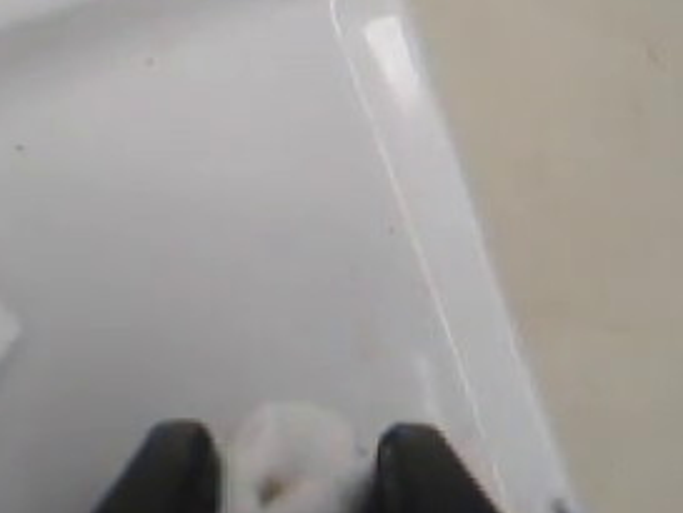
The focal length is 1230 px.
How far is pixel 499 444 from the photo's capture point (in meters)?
0.290

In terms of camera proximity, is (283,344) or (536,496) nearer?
(283,344)

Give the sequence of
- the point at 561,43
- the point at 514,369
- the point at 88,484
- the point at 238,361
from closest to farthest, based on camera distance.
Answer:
the point at 88,484, the point at 238,361, the point at 514,369, the point at 561,43

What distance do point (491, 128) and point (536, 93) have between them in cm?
2.8

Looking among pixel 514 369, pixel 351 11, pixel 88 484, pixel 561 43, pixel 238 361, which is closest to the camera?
pixel 88 484

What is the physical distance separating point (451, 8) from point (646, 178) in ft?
0.349

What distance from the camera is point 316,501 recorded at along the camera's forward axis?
11.0 cm

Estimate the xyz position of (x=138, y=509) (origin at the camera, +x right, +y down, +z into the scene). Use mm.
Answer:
(-16, 20, 97)

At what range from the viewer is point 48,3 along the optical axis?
194 mm

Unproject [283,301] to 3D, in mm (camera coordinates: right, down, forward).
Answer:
(-11, 9, 241)

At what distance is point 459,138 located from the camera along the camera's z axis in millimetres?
303

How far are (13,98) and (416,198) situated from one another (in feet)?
0.354

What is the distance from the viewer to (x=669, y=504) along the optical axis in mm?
366

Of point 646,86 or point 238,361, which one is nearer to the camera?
point 238,361

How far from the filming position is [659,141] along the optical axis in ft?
1.293

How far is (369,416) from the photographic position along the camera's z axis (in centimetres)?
25.7

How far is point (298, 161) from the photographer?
9.81 inches

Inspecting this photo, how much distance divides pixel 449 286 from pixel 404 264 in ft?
0.050

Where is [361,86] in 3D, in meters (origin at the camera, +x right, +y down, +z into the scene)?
(0.004, -0.037, 0.268)

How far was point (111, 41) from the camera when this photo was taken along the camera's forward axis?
21.2cm

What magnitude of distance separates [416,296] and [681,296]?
146mm

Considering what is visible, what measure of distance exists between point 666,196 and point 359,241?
16.5 centimetres

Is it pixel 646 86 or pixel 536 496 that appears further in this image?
pixel 646 86
